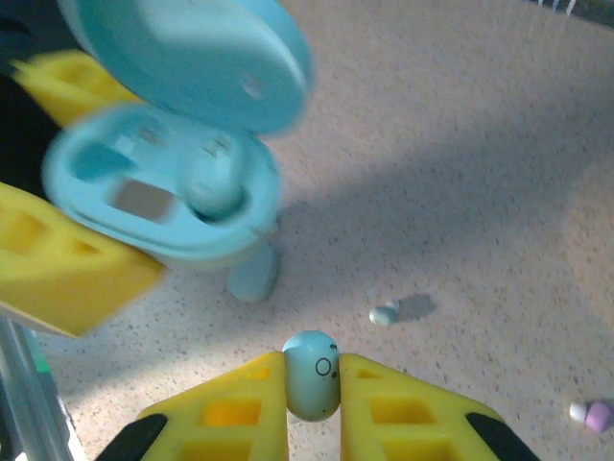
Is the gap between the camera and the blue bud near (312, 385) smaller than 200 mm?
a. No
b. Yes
b
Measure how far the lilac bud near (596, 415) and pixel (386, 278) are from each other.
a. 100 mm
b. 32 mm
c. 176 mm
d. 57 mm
c
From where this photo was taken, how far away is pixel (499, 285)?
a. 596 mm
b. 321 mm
b
